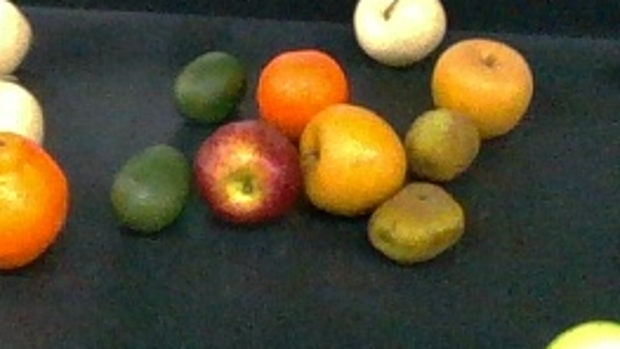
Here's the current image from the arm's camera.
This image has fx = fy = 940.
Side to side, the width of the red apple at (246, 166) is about 0.081 m.
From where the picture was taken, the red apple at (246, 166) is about 0.706 m away.
